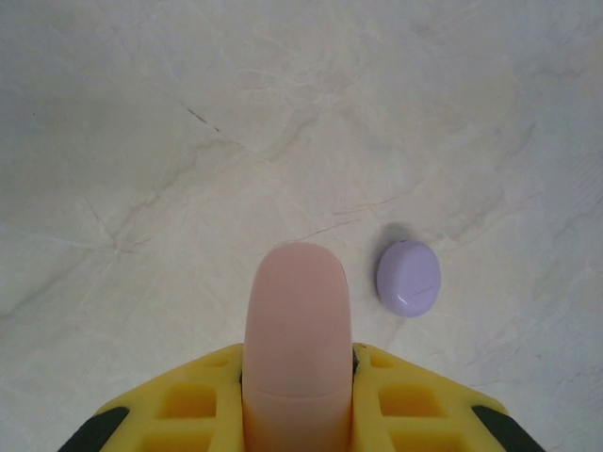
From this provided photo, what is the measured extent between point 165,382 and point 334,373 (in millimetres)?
31

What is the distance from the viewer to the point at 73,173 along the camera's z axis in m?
0.143

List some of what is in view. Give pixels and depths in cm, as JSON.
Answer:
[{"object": "pink disc", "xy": [297, 325], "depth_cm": 6.4}]

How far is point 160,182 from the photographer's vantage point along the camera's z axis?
161 mm

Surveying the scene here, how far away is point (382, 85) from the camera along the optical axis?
0.792 ft

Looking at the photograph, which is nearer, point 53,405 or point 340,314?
point 340,314

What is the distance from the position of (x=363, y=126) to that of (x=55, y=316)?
189 mm

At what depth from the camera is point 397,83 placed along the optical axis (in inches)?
9.85

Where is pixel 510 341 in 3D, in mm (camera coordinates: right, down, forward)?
(197, 105, 337)

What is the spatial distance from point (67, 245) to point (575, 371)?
0.524 m

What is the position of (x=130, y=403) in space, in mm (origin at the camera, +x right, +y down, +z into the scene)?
(-28, 30, 61)

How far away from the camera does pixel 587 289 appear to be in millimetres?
449

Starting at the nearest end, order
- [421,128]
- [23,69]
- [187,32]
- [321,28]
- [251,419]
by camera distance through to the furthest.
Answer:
[251,419], [23,69], [187,32], [321,28], [421,128]

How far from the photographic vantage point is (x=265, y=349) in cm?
6.3

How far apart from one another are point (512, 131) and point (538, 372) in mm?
242

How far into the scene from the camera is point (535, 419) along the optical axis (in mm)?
365

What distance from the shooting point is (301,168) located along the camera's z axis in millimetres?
205
